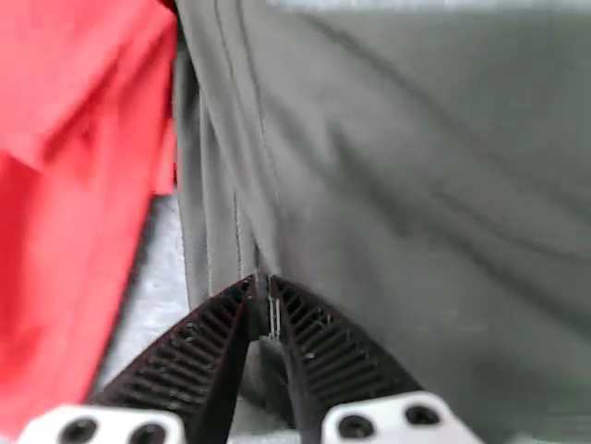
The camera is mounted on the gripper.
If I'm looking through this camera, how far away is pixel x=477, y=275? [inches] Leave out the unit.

5.2

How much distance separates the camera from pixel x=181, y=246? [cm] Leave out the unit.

14.6

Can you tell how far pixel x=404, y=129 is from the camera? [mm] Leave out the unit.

127

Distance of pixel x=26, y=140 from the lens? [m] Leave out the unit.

0.111

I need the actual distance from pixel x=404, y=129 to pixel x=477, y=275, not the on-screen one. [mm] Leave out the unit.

51

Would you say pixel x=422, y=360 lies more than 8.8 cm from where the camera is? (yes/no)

Yes

